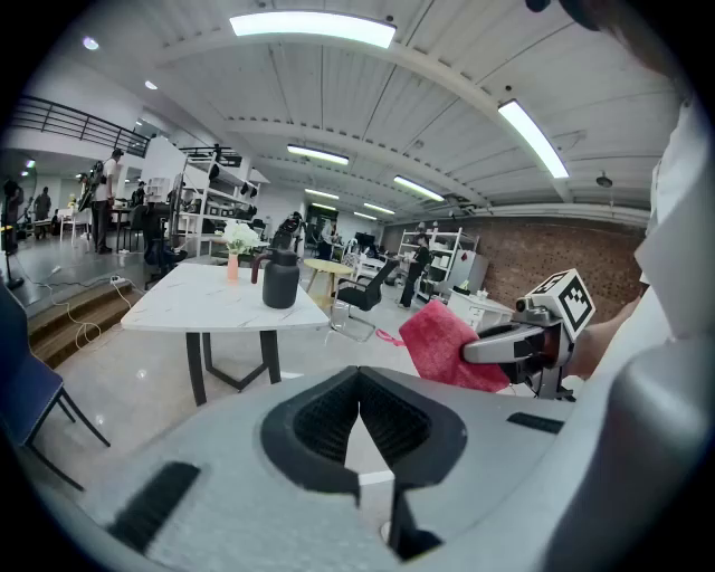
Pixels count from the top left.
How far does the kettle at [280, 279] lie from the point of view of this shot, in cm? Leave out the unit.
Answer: 57.8
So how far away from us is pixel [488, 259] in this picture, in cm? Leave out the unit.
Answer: 316.6
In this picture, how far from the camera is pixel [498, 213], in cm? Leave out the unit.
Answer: 277.7
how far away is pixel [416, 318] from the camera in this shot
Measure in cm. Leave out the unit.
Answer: 21.4
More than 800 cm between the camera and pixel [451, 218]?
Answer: no
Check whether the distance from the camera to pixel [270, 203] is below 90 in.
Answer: no
